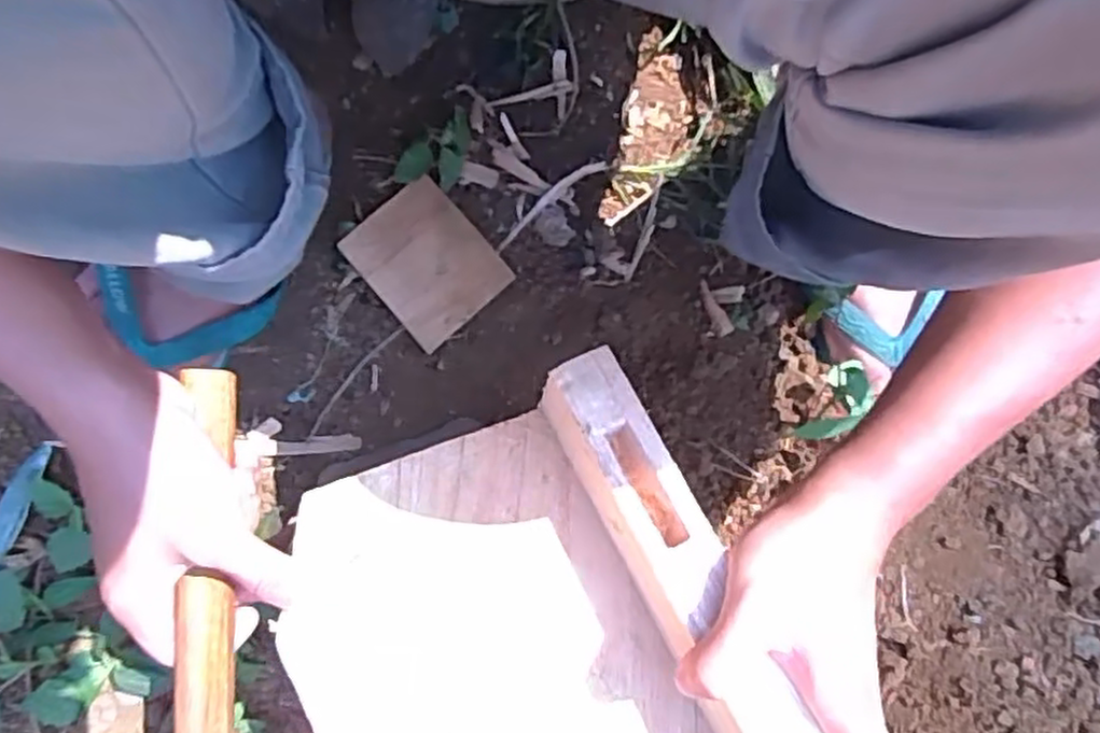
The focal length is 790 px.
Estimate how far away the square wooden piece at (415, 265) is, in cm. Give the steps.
Opposite edges: (379, 207), (474, 317)
True size ≈ 9.8 cm
Size in the image = √((474 − 379)² + (317 − 207)²) = 145 px
Depth = focal length × true size ÷ size in the image = 790 × 9.8 ÷ 145 = 53.4 cm
